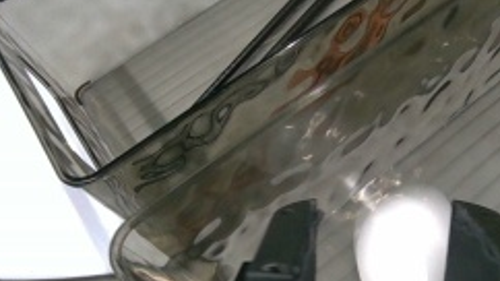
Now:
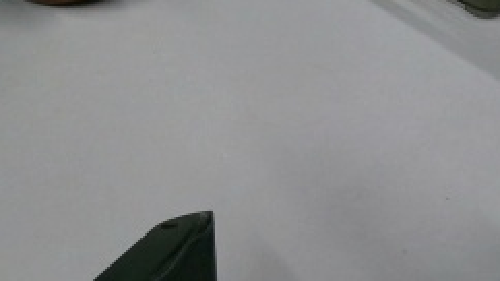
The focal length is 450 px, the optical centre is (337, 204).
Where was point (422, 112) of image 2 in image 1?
out of view
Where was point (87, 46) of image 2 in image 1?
out of view
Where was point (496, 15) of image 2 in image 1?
out of view
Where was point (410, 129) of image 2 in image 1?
out of view
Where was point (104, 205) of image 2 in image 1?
out of view
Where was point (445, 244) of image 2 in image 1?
out of view
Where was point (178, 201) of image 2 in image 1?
out of view
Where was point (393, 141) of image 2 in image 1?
out of view
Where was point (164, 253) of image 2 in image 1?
on the gripper
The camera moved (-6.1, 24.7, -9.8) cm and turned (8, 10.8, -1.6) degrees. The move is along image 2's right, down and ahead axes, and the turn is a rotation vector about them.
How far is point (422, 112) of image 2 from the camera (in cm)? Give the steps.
Same point in image 1: out of view, so can't triangulate
Depth by eye ≈ 17.5 cm
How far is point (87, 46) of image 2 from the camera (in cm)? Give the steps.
Same point in image 1: out of view, so can't triangulate
Depth by eye ≈ 19.6 cm
